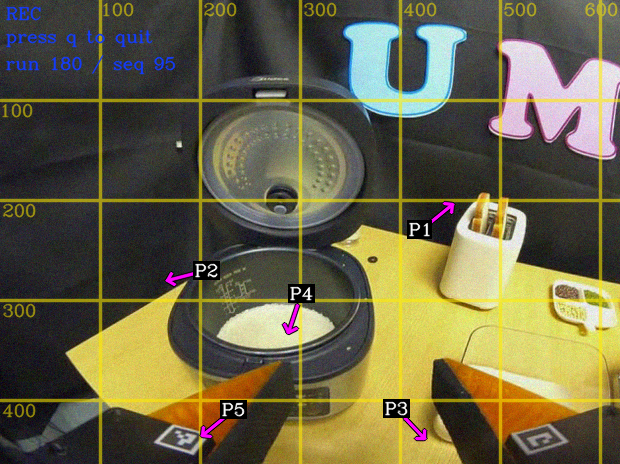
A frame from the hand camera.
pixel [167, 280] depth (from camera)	104.1 cm.
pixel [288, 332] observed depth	41.6 cm.
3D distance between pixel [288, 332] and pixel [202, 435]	35.3 cm.
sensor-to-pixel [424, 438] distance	28.5 cm.
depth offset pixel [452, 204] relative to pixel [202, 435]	69.5 cm.
